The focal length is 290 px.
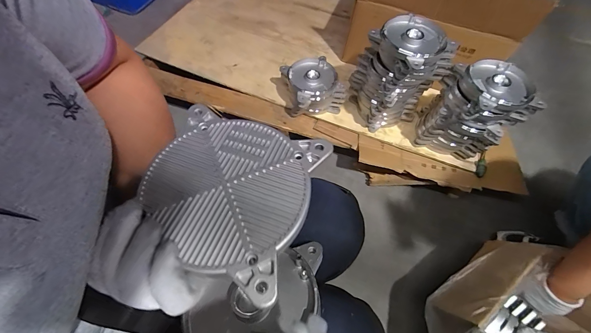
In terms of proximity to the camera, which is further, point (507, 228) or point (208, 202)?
point (507, 228)

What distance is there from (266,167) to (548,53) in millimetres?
1485

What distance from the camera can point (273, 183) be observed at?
9.38 inches

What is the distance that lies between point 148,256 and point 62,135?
0.314 ft

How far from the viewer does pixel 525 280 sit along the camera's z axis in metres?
0.543

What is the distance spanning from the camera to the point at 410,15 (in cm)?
64.4

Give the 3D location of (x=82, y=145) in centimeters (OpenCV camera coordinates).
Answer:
(-14.6, -1.4, 19.7)

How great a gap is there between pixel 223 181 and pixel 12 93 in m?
0.137

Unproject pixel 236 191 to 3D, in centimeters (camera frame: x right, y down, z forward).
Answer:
(-4.8, 2.0, 23.5)

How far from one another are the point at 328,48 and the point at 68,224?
933 mm

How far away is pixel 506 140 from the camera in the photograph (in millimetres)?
832

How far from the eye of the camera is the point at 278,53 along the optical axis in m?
0.935

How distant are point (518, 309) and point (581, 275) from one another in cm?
12.4

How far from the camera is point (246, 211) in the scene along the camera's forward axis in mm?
225

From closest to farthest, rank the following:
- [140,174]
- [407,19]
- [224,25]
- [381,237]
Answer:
[140,174]
[407,19]
[381,237]
[224,25]

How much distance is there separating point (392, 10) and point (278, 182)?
0.719 metres

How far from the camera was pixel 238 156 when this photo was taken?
0.252 meters

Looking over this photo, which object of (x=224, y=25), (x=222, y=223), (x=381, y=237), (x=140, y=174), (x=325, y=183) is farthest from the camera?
(x=224, y=25)

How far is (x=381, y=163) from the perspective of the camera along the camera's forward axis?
74.9 centimetres

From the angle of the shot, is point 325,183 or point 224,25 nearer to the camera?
point 325,183

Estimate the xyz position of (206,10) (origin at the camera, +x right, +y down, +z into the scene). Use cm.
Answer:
(-32.5, -57.1, 106.0)

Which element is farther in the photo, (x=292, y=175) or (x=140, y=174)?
(x=140, y=174)

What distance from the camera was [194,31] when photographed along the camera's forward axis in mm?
970
